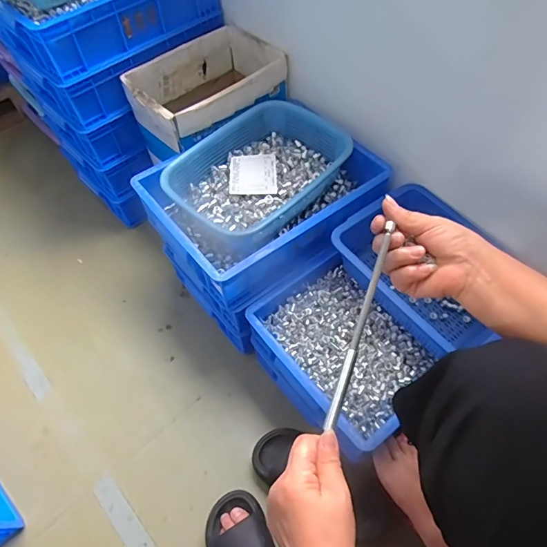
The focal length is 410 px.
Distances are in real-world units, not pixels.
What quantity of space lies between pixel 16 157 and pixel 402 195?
3.865ft

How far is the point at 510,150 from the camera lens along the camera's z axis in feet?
2.05

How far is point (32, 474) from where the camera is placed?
0.79 m

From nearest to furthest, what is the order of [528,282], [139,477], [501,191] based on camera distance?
1. [528,282]
2. [501,191]
3. [139,477]

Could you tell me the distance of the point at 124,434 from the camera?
814mm

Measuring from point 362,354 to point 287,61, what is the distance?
0.62m

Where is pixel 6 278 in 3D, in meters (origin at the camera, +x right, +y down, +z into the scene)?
(-0.667, 0.013, 1.035)

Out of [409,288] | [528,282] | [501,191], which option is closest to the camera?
[528,282]

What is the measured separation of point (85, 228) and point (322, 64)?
0.74 metres

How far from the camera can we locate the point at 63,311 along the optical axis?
0.99 metres

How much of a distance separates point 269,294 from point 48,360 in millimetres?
529

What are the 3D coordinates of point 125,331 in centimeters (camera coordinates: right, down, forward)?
(-34.0, 13.2, 95.1)

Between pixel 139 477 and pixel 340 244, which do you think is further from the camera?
pixel 139 477

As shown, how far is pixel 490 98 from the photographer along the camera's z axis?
1.943ft

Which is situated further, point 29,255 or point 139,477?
point 29,255

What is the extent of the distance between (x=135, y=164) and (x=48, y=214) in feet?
1.12

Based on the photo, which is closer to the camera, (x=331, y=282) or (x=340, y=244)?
(x=340, y=244)

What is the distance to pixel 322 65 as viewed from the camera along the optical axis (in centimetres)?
80.6

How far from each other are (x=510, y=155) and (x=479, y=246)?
12.43 inches

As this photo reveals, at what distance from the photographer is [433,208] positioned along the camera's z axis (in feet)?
2.52

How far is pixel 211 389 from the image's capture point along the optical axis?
0.86 metres

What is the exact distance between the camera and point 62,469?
79.2 cm

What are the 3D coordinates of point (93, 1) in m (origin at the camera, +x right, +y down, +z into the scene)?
(-0.331, -0.501, 0.761)
